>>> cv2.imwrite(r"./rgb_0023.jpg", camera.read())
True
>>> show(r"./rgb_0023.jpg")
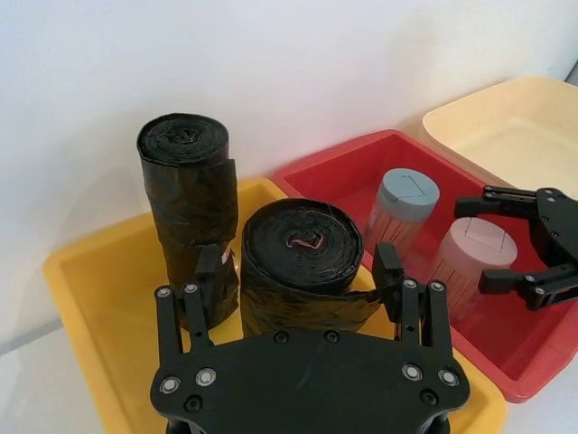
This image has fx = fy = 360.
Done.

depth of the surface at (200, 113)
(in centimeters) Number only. 24.7
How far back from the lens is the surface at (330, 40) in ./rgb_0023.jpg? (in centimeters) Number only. 28.0
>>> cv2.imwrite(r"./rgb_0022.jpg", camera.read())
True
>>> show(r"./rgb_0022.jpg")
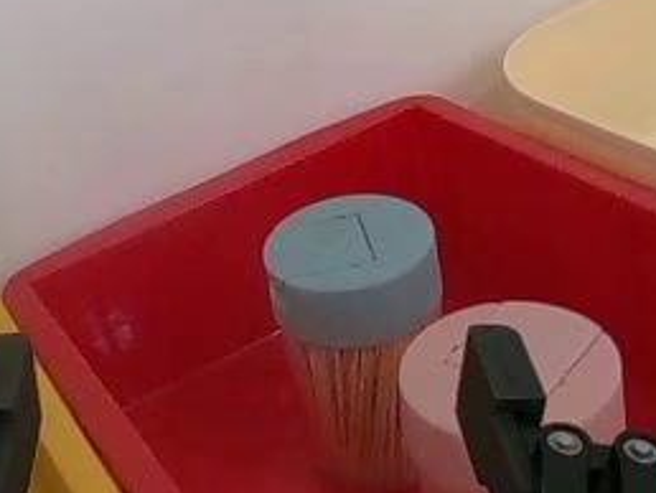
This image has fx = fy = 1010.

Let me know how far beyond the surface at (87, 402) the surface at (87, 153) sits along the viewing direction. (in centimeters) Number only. 7.2
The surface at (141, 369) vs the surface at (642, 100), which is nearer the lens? surface at (141, 369)
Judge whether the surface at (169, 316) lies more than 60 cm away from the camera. no
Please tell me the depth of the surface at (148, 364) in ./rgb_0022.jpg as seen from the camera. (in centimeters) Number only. 36.3
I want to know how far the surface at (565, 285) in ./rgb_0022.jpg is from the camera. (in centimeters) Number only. 34.0
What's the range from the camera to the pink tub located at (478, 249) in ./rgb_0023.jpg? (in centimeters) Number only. 25.7
